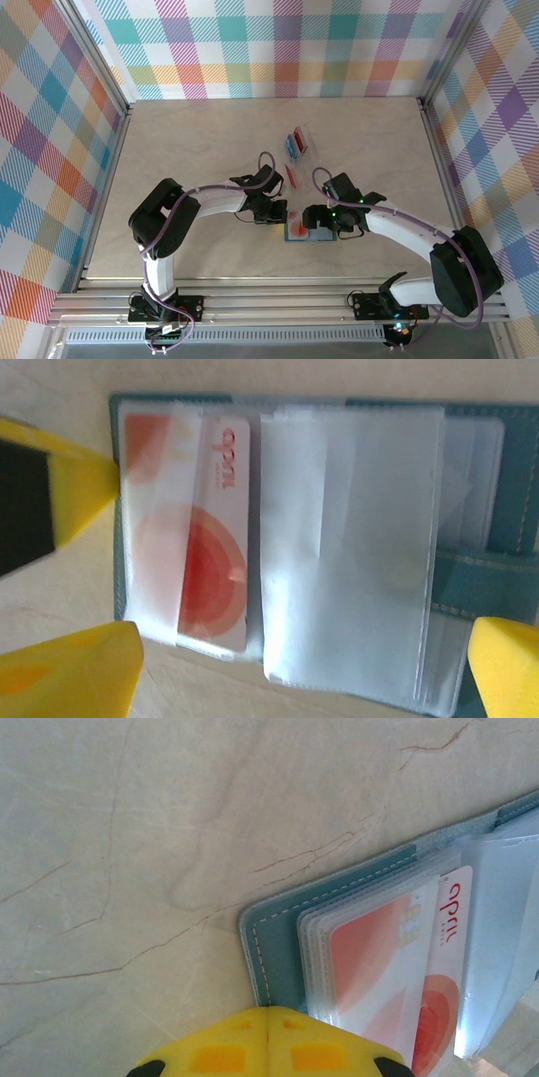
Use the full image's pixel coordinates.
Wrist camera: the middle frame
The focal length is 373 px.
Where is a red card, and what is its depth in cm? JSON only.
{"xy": [222, 583], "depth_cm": 13.5}
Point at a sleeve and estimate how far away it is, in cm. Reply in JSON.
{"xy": [162, 516], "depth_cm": 14.0}
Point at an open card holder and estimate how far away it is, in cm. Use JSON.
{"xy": [515, 489], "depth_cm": 10.8}
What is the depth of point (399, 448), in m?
0.11
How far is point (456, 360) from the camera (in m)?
0.11
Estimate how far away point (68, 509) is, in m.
0.13
